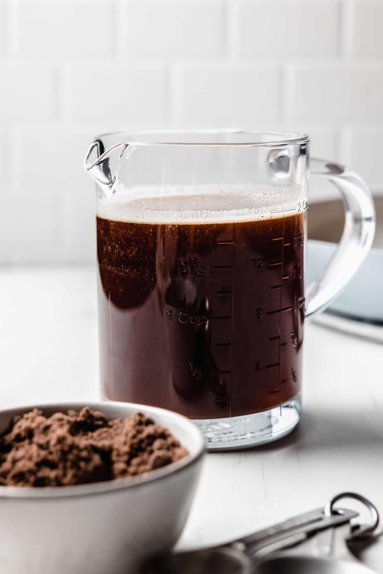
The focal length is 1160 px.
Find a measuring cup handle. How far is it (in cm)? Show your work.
Location: (349, 236)
Opposite edges: (323, 310), (353, 172)
Size in pixels = sqrt((353 - 323)^2 + (310 - 172)^2) = 141 px
Real size ≈ 6.5 cm
Depth = focal length * real size / size in pixels = 1160 * 6.5 / 141 = 53.5 cm
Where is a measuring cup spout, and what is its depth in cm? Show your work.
Location: (105, 165)
Opposite edges: (100, 139), (107, 197)
Size in pixels = sqrt((107 - 100)^2 + (197 - 139)^2) = 58 px
Real size ≈ 2.4 cm
Depth = focal length * real size / size in pixels = 1160 * 2.4 / 58 = 48.0 cm
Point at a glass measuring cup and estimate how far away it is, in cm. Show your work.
Location: (213, 272)
Opposite edges: (213, 132), (215, 447)
Size in pixels = sqrt((215 - 213)^2 + (447 - 132)^2) = 315 px
Real size ≈ 12.8 cm
Depth = focal length * real size / size in pixels = 1160 * 12.8 / 315 = 47.1 cm
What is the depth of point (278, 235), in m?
0.471
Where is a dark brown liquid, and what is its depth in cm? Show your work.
Location: (202, 314)
Opposite edges: (100, 312), (304, 314)
Size in pixels = sqrt((304 - 100)^2 + (314 - 312)^2) = 204 px
Real size ≈ 8.2 cm
Depth = focal length * real size / size in pixels = 1160 * 8.2 / 204 = 46.6 cm
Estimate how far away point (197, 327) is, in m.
0.462
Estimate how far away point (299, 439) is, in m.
0.494
